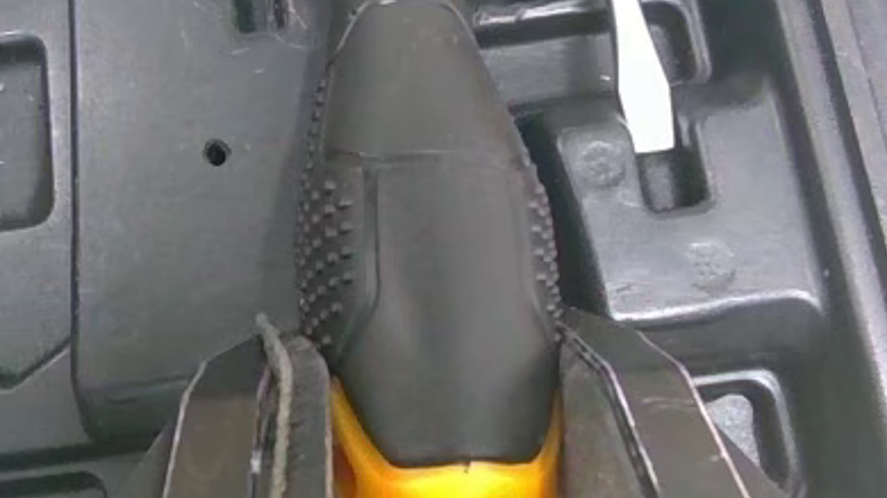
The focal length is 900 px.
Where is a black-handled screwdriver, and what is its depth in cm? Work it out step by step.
Location: (419, 223)
Endpoints: (313, 140), (520, 137)
Size in pixels = √((520 − 313)² + (140 − 137)²) = 207 px
Actual size ≈ 2.2 cm
Depth = focal length × actual size ÷ size in pixels = 900 × 2.2 ÷ 207 = 9.6 cm
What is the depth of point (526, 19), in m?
0.134
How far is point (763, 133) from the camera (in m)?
0.118
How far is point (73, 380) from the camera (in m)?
0.116
